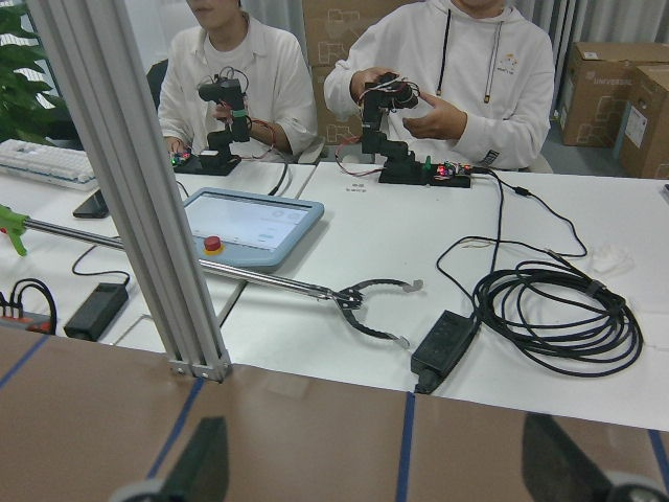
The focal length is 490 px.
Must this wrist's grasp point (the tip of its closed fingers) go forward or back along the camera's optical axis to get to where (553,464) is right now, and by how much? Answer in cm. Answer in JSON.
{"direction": "back", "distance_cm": 3.5}

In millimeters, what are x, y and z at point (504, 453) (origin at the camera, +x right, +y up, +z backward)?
(162, -195, -468)

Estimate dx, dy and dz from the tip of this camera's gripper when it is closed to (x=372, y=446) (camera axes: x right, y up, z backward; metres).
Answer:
(0.024, -0.136, -0.323)

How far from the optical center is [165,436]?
50.6cm

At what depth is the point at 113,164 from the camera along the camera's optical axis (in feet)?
1.331

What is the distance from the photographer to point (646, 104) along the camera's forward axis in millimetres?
2284

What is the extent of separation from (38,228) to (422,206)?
0.718 m

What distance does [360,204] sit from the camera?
1005mm

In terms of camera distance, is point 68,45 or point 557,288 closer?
point 68,45

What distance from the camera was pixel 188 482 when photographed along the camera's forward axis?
0.110 meters

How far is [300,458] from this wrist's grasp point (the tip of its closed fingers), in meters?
0.352

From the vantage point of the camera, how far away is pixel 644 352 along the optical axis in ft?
2.126

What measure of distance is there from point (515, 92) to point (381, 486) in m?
1.151

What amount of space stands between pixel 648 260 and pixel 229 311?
27.23 inches

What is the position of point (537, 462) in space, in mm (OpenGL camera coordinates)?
(56, -59, -135)

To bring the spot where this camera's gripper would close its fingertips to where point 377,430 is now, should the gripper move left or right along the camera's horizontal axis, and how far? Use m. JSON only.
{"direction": "right", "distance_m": 0.030}

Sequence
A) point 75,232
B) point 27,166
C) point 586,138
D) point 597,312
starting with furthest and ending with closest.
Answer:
point 586,138 > point 27,166 > point 75,232 > point 597,312

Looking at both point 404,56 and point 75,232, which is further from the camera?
point 404,56

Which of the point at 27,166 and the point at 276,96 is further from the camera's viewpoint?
the point at 276,96

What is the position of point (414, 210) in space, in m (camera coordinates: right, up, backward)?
(0.155, 0.081, -0.972)

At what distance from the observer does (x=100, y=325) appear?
740 millimetres

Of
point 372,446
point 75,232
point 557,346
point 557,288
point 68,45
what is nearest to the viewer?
point 68,45

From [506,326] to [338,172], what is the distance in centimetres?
57.8

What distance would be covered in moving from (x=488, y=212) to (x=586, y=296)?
0.269 m

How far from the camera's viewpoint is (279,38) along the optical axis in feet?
4.749

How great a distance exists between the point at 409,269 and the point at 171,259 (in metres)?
0.460

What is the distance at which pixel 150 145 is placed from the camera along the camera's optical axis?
0.394m
